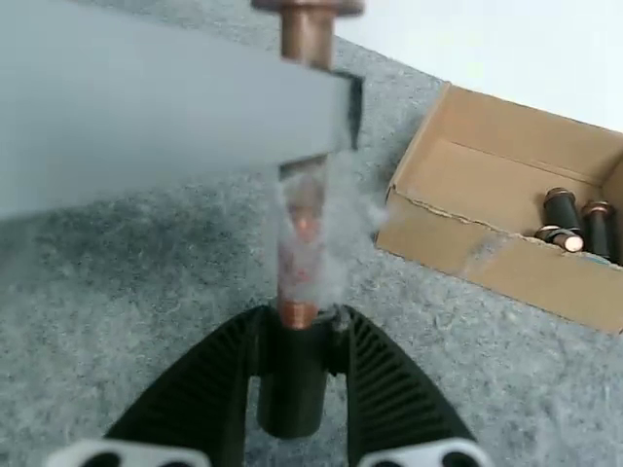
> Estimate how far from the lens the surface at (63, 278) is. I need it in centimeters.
24.2 centimeters.
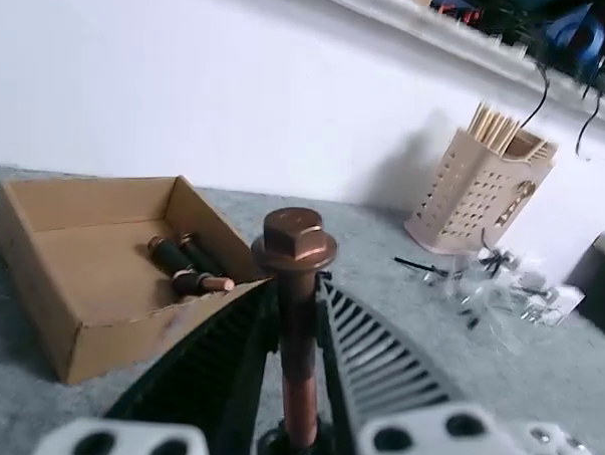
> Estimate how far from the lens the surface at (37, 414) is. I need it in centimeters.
24.3 centimeters.
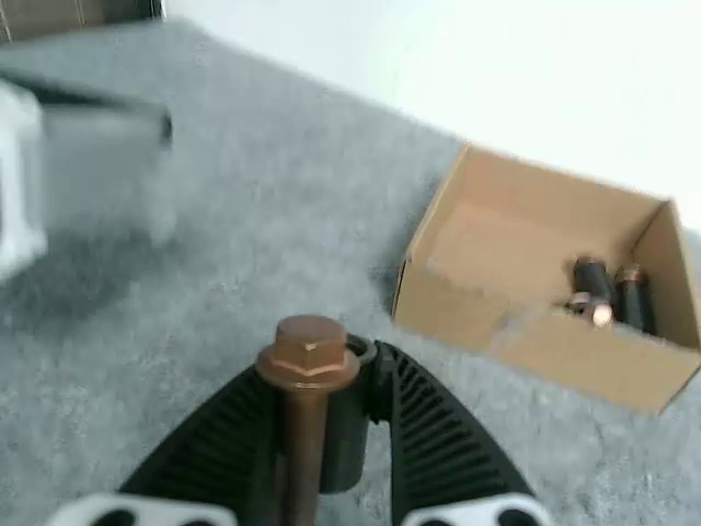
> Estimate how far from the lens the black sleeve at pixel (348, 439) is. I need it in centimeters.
12.0 centimeters.
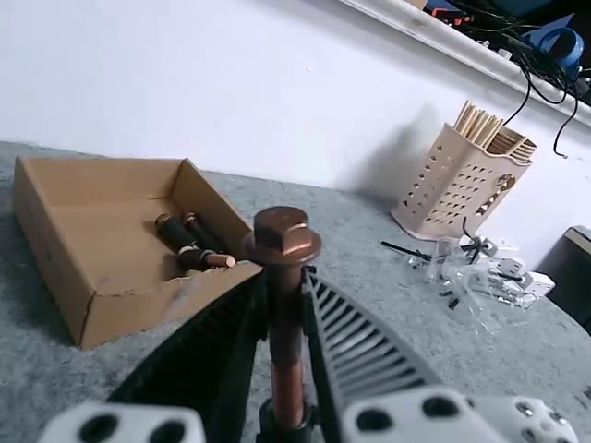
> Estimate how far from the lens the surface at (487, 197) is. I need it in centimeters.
63.8 centimeters.
